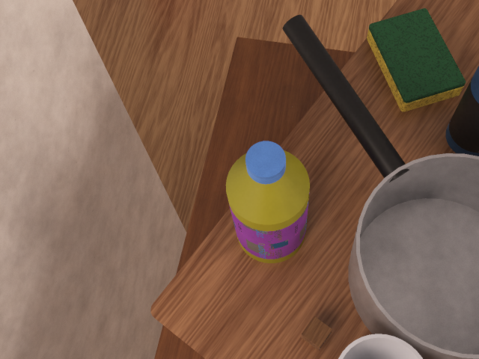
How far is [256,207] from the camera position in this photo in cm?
47.0

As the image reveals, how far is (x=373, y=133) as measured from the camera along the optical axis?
20.38 inches

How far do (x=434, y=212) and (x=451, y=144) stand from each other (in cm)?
7.6

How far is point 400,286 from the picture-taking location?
0.561 meters

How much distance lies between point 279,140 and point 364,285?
210 mm

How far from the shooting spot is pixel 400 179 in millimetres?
530

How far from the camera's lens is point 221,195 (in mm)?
615

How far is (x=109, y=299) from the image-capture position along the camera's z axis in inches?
40.31

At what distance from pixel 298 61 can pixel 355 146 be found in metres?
0.122

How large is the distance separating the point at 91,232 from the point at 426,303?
52.2 centimetres

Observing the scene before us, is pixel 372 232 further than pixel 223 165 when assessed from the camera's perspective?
No

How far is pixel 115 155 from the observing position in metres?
0.939

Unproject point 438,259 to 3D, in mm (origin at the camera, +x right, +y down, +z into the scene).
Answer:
(189, 76, 568)

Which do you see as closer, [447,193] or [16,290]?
[447,193]

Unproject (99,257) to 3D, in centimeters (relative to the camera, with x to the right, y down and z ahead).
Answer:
(-22.1, 12.4, 94.5)

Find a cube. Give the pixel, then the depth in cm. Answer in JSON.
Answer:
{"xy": [316, 333], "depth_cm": 53.4}

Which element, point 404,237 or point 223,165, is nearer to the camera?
point 404,237

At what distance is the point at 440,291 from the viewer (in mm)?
556
